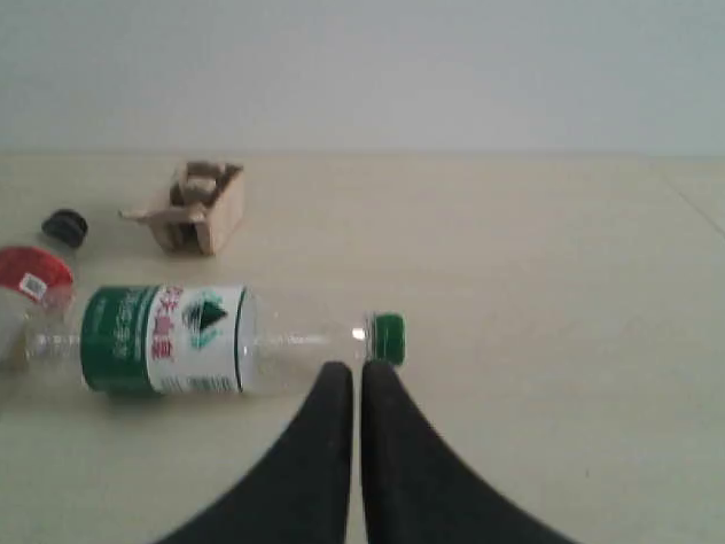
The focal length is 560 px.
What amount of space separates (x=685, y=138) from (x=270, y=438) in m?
0.601

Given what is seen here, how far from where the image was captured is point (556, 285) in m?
0.461

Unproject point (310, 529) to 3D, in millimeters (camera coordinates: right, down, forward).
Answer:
(-6, 28, 64)

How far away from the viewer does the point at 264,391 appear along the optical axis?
0.365 metres

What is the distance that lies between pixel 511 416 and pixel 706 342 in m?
0.166

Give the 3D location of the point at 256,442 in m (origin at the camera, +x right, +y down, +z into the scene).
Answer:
(-0.062, 0.099, 0.335)

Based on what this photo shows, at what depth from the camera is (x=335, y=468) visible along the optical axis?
0.258 ft

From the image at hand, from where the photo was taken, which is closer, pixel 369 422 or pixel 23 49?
pixel 369 422

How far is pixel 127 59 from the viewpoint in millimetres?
602

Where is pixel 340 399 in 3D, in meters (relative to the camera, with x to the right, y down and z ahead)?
(-0.004, 0.022, 0.099)

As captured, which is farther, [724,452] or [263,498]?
[724,452]

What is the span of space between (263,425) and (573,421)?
187mm

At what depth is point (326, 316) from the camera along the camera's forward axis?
0.427 meters

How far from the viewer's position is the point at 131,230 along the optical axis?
20.57 inches

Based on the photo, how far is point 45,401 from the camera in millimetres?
356

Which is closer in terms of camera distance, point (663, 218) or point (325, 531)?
point (325, 531)

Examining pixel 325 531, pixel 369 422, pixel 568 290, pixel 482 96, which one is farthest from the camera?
pixel 482 96

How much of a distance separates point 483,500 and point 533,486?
0.267 m

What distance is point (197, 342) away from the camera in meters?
0.333

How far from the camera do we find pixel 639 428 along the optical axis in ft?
1.129

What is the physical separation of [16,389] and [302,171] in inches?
14.20

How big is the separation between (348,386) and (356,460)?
14 millimetres

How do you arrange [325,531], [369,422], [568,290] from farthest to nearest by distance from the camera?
[568,290]
[369,422]
[325,531]
